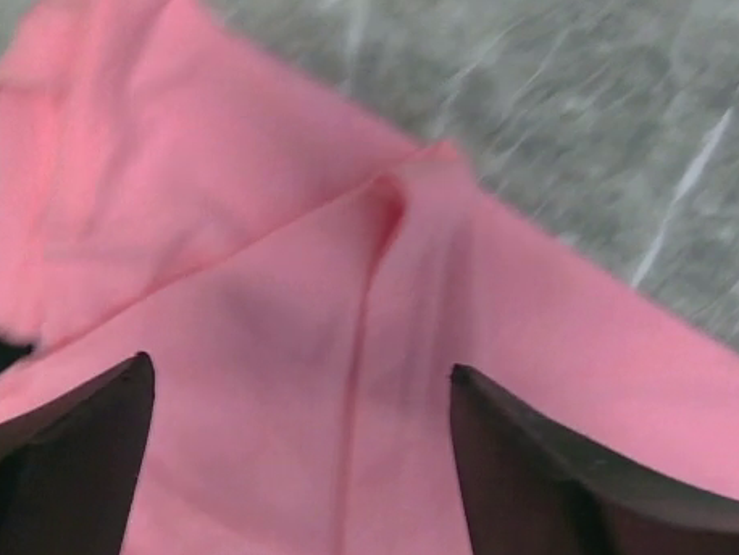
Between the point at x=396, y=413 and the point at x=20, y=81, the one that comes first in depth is the point at x=20, y=81.
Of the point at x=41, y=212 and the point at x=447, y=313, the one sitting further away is the point at x=447, y=313.
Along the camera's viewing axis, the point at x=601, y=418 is 0.24 meters out.
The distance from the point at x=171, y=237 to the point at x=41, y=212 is 0.04 meters.
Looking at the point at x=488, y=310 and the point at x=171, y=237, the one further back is the point at x=488, y=310.
